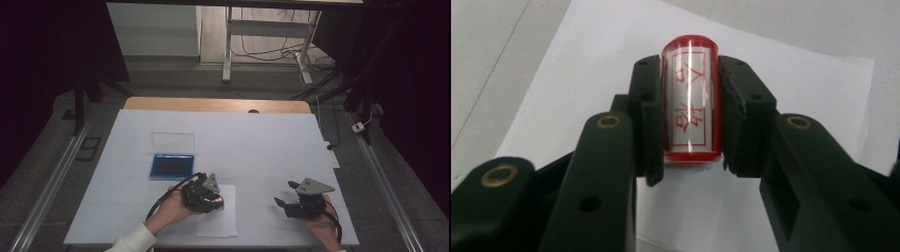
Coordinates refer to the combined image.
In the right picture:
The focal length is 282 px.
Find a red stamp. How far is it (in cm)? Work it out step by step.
Pixel: (690, 104)
Edges: (688, 35), (693, 162)
Size in the image = √((693 - 688)² + (162 - 35)²) = 127 px
True size ≈ 4.7 cm
Depth = focal length · true size / size in the image = 282 · 4.7 / 127 = 10.4 cm
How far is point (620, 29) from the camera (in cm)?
14.2
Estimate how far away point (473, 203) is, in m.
0.053
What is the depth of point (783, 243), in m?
0.072
